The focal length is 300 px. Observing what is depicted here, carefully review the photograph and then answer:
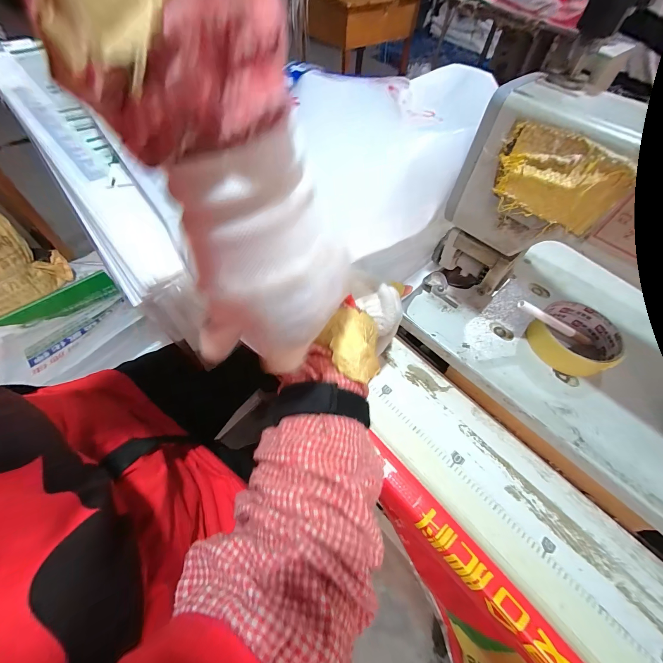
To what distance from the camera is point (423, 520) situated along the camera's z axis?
0.279 m

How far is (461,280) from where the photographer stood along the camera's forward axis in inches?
15.52

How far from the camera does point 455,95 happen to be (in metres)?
0.342

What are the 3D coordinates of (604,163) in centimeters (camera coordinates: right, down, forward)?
(18.5, -11.4, 20.3)

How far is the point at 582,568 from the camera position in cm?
26.9

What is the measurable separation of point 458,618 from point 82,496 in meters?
0.628

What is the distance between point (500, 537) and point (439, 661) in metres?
0.790

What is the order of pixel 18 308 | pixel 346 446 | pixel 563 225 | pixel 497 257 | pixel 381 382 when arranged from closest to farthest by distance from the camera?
1. pixel 346 446
2. pixel 563 225
3. pixel 497 257
4. pixel 381 382
5. pixel 18 308

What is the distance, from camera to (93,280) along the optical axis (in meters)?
1.163

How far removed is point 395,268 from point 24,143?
9.022 feet

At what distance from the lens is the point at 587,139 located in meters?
0.206

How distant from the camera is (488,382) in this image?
311 mm

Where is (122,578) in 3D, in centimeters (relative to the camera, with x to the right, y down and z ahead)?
(-11.7, 13.8, 16.8)

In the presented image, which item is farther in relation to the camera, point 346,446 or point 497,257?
point 497,257

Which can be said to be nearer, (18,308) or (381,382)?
(381,382)

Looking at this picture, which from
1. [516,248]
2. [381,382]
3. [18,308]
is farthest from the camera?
[18,308]

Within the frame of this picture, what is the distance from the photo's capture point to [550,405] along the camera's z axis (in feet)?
0.976

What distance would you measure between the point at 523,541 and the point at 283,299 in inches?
12.64

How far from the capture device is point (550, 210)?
0.233 metres

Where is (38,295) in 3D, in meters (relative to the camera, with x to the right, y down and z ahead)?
(-1.032, -0.127, 1.056)

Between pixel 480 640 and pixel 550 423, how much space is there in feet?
1.382

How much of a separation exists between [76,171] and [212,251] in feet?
1.864

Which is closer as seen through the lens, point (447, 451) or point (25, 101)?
point (447, 451)
